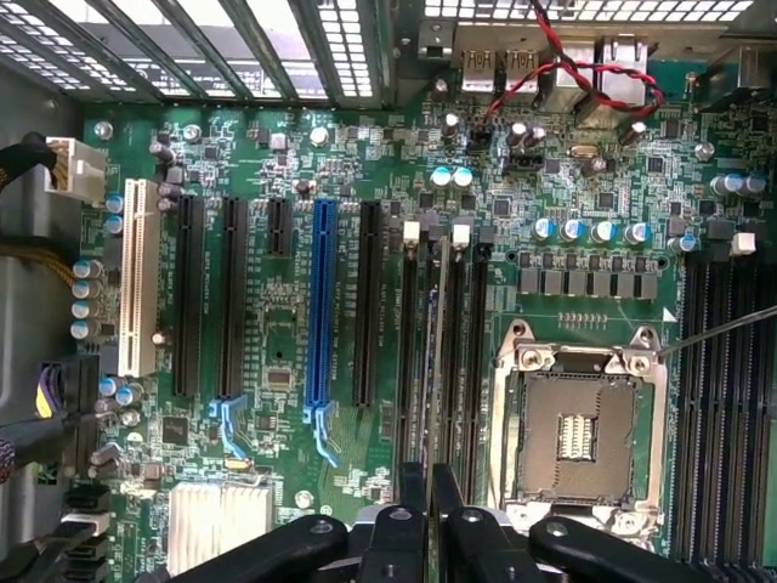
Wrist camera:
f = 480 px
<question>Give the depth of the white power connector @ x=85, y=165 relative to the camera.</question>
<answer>Approximately 0.200 meters.</answer>
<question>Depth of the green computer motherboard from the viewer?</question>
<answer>Depth: 0.217 meters.</answer>
